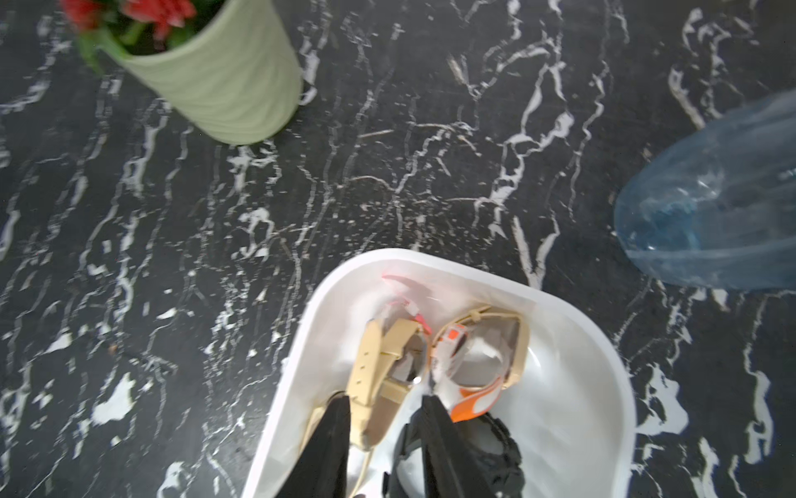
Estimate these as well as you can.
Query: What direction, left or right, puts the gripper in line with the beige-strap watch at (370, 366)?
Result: Left.
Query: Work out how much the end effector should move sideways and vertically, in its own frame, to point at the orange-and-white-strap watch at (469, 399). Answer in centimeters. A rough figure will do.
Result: 4 centimeters right and 5 centimeters down.
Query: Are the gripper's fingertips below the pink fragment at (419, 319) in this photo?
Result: Yes.
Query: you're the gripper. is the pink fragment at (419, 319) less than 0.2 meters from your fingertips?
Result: Yes.
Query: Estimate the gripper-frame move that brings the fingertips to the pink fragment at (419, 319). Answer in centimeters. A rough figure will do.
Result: 2 centimeters right, 3 centimeters down and 8 centimeters forward.
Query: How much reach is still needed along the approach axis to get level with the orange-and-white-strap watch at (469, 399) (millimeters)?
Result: 47 millimeters.
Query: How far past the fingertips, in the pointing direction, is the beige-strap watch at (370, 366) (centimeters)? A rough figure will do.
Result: 4 centimeters.
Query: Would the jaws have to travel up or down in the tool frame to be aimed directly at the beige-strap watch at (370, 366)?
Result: Down.
